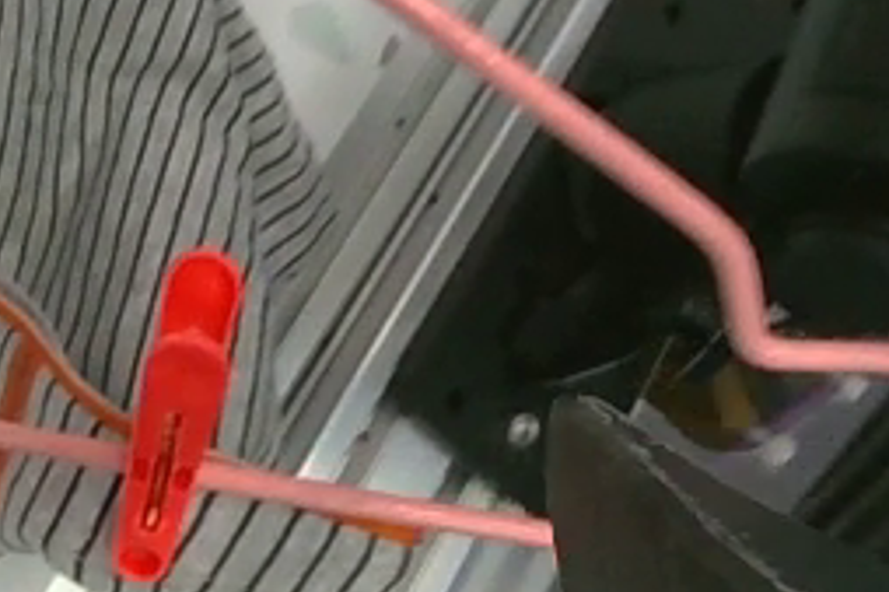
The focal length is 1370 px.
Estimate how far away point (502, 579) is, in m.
0.379
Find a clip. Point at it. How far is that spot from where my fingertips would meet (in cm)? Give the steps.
Where the fingertips would meet: pixel (191, 426), depth ≈ 14.8 cm
Clip: pixel (187, 366), depth ≈ 18.9 cm
Ahead = object depth − fingertip depth = 18.9 − 14.8 = 4.1 cm
Right of the fingertips ≈ -0.3 cm
Down from the fingertips ≈ -0.2 cm
Straight-line distance = √(ahead² + right² + down²) = √(4.1² + (-0.3)² + (-0.2)²) = 4.1 cm
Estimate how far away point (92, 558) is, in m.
0.225
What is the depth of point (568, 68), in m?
0.401
